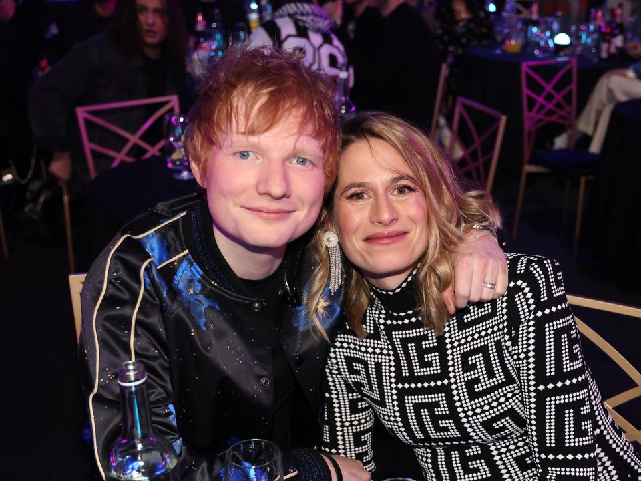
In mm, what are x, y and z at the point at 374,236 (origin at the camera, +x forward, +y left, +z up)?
(1428, -103, 8)

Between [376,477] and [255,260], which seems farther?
[376,477]

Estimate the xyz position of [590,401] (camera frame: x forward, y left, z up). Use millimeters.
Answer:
(1435, -519, -310)

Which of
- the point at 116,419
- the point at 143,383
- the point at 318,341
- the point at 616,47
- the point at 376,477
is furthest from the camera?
the point at 616,47

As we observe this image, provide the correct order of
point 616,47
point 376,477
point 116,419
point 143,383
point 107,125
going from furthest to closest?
point 616,47 > point 107,125 > point 376,477 > point 116,419 > point 143,383

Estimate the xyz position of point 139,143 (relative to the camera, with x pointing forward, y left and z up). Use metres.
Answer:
(3.59, 0.85, 0.45)

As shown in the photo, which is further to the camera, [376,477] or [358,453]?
[376,477]

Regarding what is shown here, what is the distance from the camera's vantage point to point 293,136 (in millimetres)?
1303

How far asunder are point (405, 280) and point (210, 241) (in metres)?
0.39

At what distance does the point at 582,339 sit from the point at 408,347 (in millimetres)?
2126

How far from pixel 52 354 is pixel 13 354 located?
0.58ft

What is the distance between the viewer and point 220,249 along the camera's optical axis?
147cm

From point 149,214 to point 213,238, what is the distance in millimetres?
176

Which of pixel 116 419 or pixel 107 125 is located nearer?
pixel 116 419

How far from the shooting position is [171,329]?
4.68 feet

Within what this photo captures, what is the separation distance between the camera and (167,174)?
120 inches

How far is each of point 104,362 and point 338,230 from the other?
1.65 feet

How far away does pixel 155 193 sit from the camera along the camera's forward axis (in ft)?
9.24

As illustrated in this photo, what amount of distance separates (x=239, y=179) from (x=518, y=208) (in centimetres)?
376

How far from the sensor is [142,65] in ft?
12.8

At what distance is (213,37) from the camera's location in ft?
16.8

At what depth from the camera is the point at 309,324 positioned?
60.4 inches

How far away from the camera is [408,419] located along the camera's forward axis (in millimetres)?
1564
